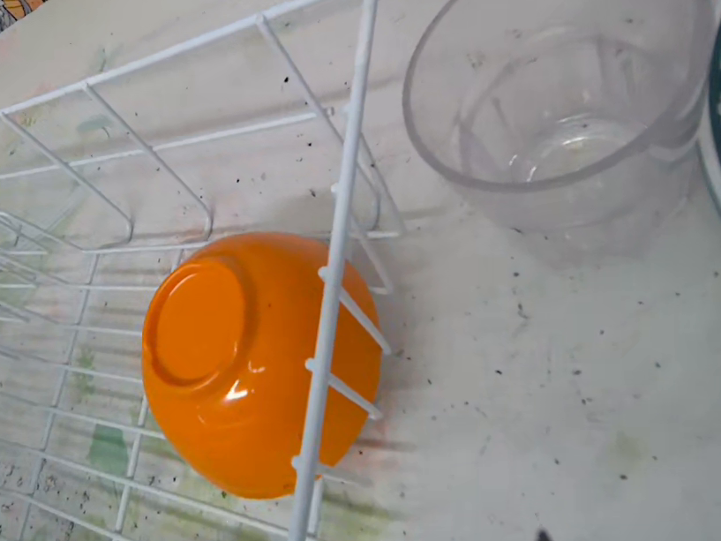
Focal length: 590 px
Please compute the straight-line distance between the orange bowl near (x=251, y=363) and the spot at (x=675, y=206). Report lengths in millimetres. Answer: 166 millimetres.
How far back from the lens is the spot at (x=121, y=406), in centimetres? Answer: 34.6 centimetres.
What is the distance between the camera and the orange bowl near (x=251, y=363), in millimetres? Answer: 223 millimetres.
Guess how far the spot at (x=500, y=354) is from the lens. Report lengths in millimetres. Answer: 267 millimetres.
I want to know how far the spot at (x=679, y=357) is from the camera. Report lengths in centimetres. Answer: 24.3 centimetres.
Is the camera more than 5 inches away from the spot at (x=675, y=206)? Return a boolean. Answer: True
